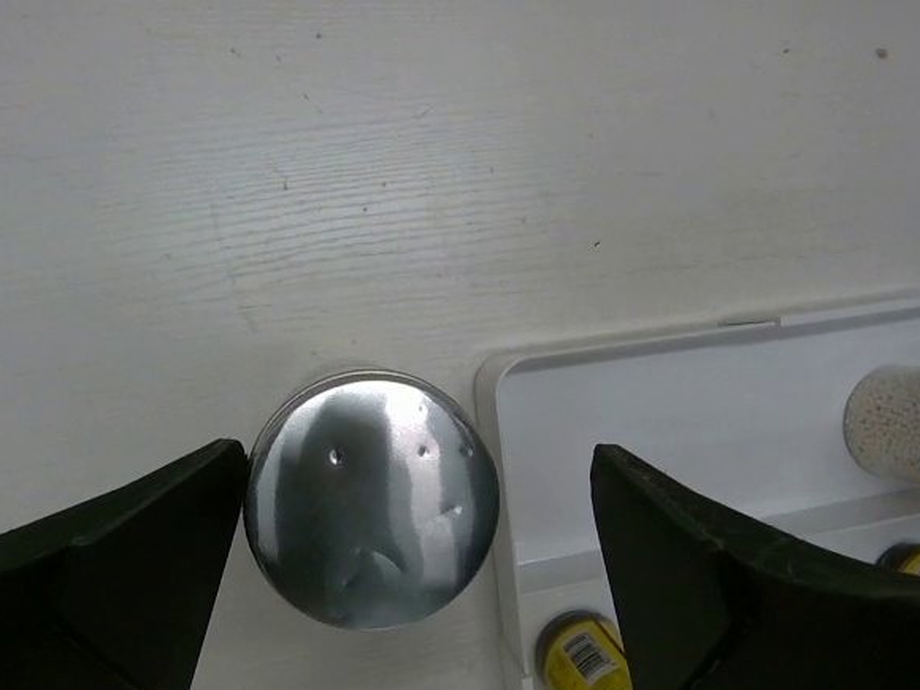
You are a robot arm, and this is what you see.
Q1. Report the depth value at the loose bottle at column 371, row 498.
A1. 13.7 centimeters

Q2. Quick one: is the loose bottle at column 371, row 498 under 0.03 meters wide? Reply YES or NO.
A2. NO

